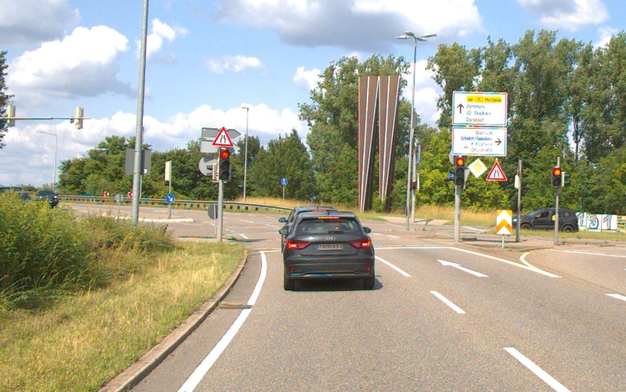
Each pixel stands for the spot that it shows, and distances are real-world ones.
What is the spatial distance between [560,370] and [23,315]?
18.8 feet

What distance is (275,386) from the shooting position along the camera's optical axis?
23.5ft

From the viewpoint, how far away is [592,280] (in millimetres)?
17049

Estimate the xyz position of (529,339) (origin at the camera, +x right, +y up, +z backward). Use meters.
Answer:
(2.59, -1.63, -9.61)

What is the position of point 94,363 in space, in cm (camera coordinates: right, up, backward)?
(-192, -141, -739)

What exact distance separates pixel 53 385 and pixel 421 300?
797 centimetres

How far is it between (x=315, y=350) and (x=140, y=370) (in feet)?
7.17

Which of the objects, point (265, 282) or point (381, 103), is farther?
point (381, 103)

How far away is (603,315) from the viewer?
38.0 ft

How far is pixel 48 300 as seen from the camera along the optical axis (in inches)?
406

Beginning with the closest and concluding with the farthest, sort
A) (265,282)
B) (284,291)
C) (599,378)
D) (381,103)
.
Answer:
(599,378)
(284,291)
(265,282)
(381,103)

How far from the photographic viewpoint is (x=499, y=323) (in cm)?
1081

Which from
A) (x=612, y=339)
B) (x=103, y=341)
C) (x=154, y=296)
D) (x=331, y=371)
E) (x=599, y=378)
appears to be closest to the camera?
(x=599, y=378)

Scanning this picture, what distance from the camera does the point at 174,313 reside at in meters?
10.8

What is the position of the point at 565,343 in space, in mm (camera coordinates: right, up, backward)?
(2951, -1644, -9365)

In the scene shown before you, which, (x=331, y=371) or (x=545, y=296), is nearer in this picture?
(x=331, y=371)

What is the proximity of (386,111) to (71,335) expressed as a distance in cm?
6621

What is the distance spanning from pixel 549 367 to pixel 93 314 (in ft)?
18.4

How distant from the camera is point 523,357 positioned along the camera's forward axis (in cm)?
842

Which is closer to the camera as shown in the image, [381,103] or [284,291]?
[284,291]

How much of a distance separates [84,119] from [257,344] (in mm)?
41667

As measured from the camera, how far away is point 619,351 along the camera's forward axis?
874 centimetres

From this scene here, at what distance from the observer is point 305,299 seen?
1403 cm
